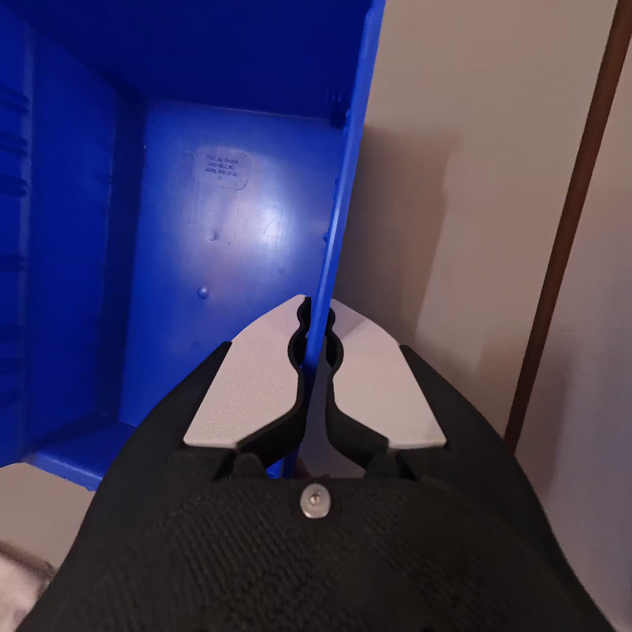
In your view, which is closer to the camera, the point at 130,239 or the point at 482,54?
the point at 482,54

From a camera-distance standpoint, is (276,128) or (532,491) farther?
(276,128)

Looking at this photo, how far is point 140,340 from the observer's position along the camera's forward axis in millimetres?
218

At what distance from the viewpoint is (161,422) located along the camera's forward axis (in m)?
0.068

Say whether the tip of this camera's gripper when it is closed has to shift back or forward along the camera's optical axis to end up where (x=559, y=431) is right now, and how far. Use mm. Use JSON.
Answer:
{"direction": "forward", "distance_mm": 39}

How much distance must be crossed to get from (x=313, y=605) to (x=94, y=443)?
0.820 ft

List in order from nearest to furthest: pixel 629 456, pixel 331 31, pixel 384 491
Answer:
pixel 384 491 < pixel 331 31 < pixel 629 456

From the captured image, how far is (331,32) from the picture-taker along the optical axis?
117 millimetres

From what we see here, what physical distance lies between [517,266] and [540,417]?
109mm

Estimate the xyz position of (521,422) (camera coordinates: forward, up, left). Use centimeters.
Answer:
(18.8, -7.6, -14.6)

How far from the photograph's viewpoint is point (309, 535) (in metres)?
0.045

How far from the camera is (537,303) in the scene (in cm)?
16.4

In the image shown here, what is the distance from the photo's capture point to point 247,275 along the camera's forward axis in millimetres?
195

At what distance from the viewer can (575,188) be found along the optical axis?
0.166 metres

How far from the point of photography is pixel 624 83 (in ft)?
0.508

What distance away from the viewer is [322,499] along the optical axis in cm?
5.2

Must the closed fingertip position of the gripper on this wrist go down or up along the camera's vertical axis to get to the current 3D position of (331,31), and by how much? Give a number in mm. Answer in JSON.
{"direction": "up", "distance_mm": 118}

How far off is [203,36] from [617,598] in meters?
0.441

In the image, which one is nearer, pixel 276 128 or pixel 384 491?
pixel 384 491

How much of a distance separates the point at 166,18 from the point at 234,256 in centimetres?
12.1

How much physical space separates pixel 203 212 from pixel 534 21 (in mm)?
226

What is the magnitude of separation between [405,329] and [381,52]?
0.572ft

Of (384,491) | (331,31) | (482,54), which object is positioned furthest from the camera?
(482,54)

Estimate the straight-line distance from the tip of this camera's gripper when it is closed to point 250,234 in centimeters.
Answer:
8.3

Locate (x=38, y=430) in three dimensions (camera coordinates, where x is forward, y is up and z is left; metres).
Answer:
(0.194, -0.084, 0.204)

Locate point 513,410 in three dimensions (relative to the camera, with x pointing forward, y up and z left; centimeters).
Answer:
(18.8, -6.7, -14.0)

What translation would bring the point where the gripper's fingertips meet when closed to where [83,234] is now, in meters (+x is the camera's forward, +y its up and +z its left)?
(0.049, 0.052, 0.170)
